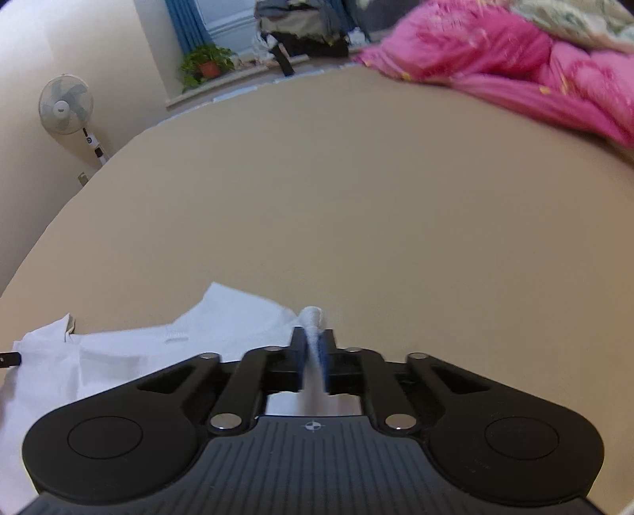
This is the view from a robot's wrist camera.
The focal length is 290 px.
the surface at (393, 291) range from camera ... 0.242 m
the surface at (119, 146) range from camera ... 1.734 m
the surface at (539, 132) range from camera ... 0.425 m
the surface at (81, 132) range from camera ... 1.455 m
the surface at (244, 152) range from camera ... 0.555 m
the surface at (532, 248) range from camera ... 0.239 m
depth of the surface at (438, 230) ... 0.283 m
